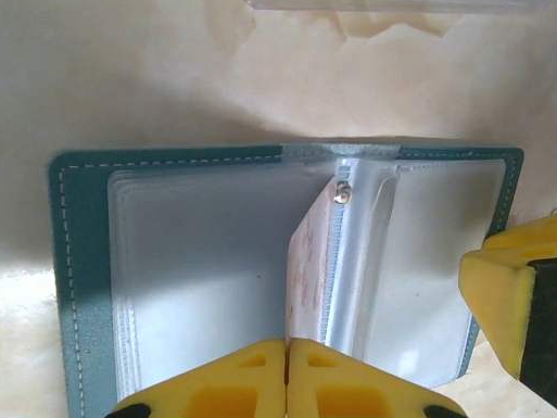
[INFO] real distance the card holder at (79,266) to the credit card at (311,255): 65 mm
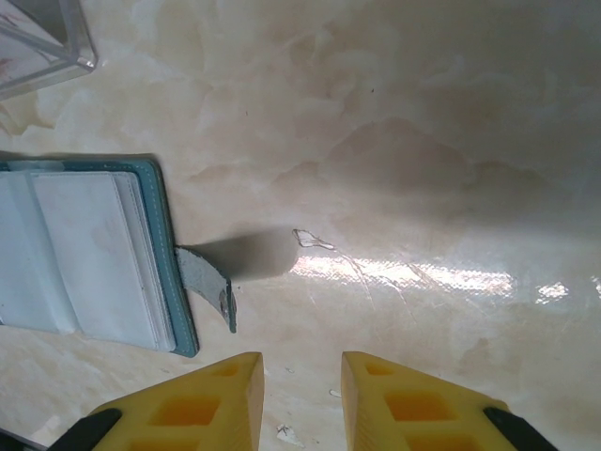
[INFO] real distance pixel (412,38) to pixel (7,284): 244 mm
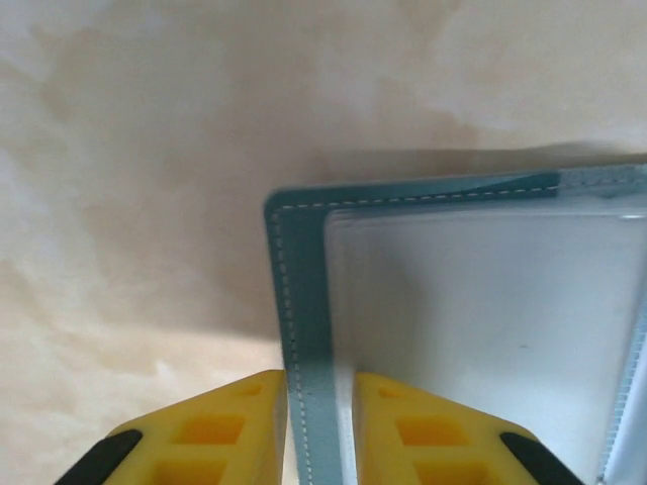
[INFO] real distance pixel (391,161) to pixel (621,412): 87 mm
